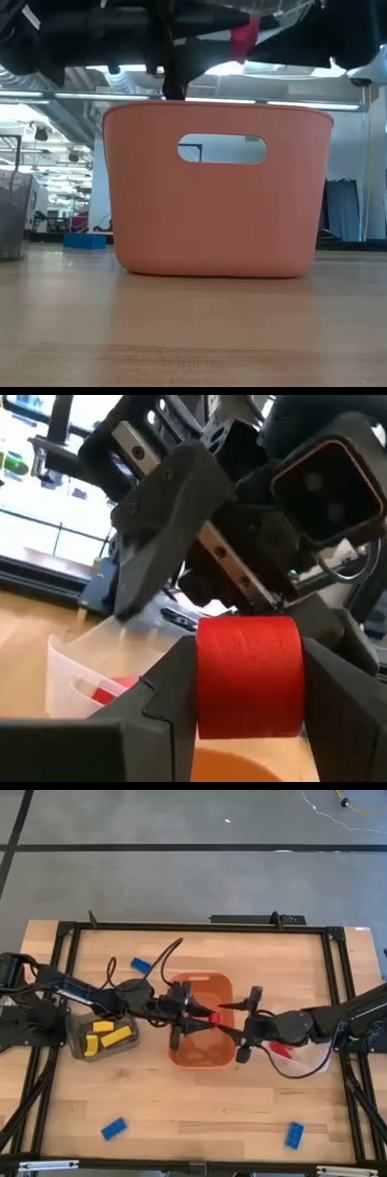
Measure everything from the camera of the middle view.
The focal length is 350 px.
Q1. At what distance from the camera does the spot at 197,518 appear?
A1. 15.9 cm

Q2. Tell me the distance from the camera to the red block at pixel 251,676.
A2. 9.1 cm

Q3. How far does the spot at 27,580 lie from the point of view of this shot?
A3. 53.2 cm

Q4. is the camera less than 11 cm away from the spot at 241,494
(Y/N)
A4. N

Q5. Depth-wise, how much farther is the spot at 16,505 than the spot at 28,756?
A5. 295.7 cm

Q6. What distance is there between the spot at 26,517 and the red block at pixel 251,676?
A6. 332.5 cm

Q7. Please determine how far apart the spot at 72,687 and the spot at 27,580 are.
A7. 27.1 cm

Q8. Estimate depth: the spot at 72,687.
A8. 32.1 cm

